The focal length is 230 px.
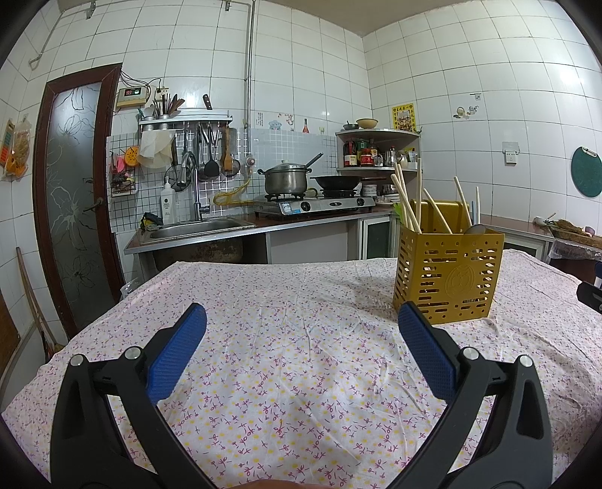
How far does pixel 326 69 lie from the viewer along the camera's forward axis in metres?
1.672

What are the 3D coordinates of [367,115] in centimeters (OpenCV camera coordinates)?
(66.6, -125.1, 202.4)

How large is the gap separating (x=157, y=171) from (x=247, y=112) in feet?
2.338

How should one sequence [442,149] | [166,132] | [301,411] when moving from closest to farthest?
[301,411], [166,132], [442,149]

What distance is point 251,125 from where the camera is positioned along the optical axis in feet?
4.696

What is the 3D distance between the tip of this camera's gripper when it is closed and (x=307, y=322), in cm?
18.5

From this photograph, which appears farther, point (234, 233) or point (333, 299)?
point (234, 233)

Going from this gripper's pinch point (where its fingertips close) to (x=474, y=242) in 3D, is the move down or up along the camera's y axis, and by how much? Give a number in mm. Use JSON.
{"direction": "up", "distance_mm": 32}

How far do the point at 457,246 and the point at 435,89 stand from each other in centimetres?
198.9

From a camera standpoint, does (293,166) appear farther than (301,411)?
Yes

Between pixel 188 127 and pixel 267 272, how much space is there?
45.85 inches

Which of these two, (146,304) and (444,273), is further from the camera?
(146,304)

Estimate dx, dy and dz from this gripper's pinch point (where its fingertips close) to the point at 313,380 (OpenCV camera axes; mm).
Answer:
(13, 102, 65)

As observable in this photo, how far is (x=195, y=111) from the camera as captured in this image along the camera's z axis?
119.5 centimetres

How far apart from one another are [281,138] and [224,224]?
0.838 metres

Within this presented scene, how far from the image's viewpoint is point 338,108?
182.4 cm

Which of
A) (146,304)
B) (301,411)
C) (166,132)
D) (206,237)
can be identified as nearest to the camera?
(301,411)

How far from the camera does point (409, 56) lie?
1489mm

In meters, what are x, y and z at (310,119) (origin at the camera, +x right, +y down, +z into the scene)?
(0.080, -0.968, 1.689)

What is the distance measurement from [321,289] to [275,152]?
1391 millimetres

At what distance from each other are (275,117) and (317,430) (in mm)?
1740

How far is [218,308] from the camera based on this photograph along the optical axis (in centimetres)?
33.4

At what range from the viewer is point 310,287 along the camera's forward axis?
40.1 centimetres

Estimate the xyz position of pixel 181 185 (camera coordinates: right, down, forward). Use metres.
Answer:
(-0.701, -0.321, 1.216)

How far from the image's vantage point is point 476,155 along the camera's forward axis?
130.1cm

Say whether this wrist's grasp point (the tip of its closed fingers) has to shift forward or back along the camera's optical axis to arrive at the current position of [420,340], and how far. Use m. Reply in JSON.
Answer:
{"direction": "back", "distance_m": 0.051}

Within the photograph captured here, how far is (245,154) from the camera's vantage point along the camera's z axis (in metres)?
1.426
